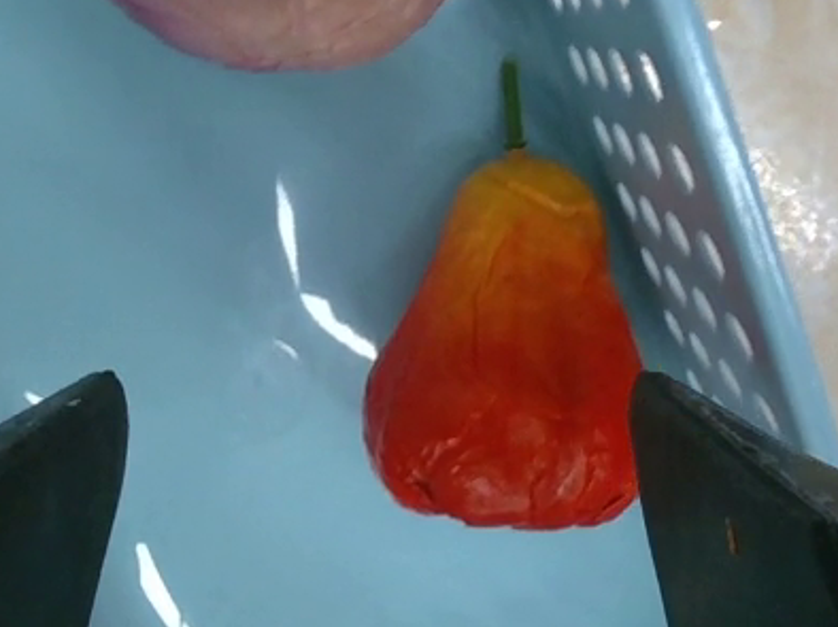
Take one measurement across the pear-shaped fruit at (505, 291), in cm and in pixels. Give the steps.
True span ≈ 9.8 cm
Edges: (498, 525), (513, 64)
Span in the image = √((513 - 498)² + (525 - 64)²) = 461 px
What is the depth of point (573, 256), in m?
0.182
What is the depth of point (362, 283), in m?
0.218
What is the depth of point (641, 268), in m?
0.203
